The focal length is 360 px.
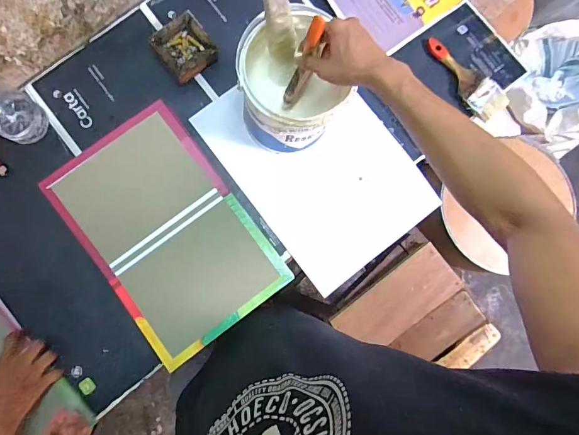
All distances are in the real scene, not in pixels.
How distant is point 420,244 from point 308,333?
46.1 centimetres

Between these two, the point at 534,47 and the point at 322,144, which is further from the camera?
the point at 534,47

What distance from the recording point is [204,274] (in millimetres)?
814

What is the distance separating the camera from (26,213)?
2.236 ft

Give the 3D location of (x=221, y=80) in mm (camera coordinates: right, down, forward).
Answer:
(-145, -287, 745)

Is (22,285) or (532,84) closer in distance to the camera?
(22,285)

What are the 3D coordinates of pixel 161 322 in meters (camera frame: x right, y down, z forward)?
(-0.287, 0.234, 0.780)

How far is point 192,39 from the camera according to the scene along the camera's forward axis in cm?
72.1

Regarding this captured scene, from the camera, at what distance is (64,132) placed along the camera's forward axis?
2.306 ft

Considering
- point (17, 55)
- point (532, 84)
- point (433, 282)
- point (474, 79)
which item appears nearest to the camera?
point (17, 55)

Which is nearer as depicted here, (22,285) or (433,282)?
(22,285)

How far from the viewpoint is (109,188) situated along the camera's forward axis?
694 mm

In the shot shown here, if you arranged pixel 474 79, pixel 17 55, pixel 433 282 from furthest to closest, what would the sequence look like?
pixel 433 282, pixel 474 79, pixel 17 55

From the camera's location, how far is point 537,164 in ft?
3.50

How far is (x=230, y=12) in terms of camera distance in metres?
0.77

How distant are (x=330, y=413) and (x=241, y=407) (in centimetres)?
12.4

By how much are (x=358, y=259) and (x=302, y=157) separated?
243 millimetres

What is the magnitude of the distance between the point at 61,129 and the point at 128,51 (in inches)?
8.42

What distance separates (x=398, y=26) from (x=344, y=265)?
0.53 m

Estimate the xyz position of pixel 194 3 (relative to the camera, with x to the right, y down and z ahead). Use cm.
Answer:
(-20.9, -46.4, 76.5)

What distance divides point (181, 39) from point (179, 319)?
59.8 cm

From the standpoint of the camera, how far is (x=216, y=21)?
0.77m

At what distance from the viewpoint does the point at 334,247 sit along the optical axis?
775mm
